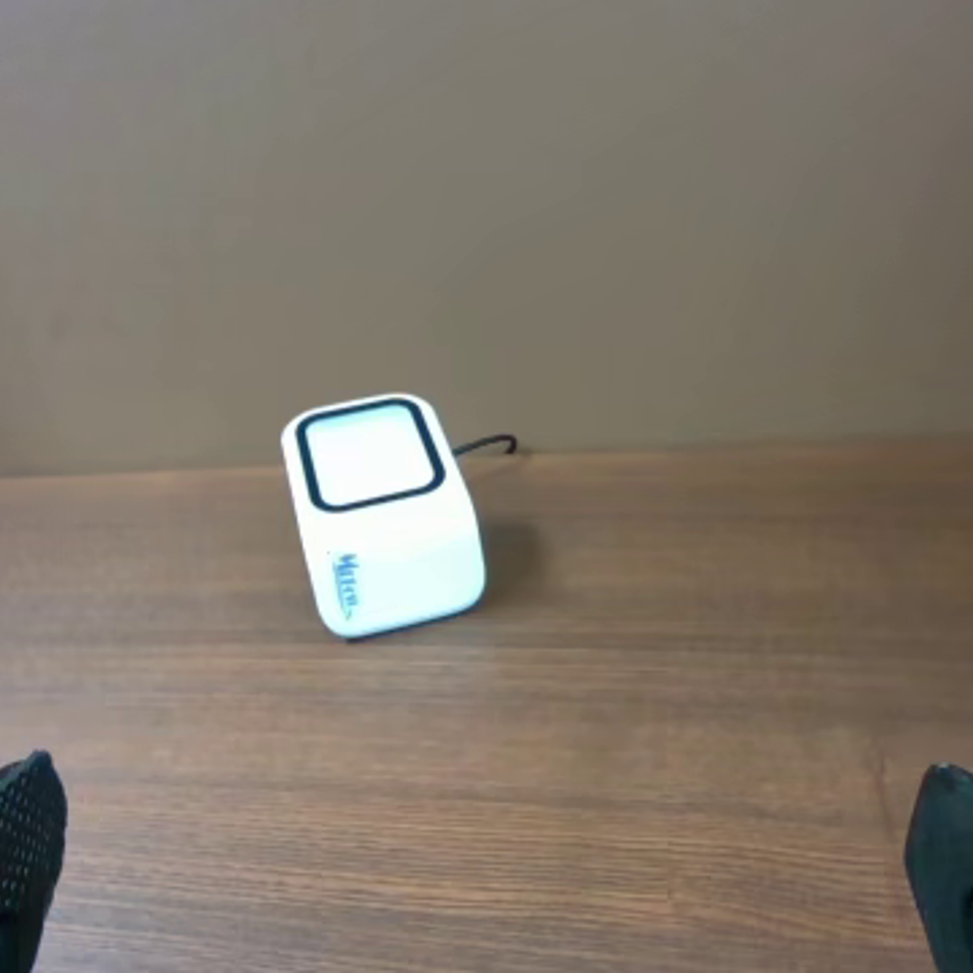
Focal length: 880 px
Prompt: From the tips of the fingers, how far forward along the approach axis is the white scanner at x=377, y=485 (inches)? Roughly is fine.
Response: Roughly 14 in ahead of the tips.

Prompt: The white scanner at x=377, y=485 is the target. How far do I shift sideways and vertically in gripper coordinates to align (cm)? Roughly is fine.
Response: The gripper should go 6 cm left and 12 cm down.

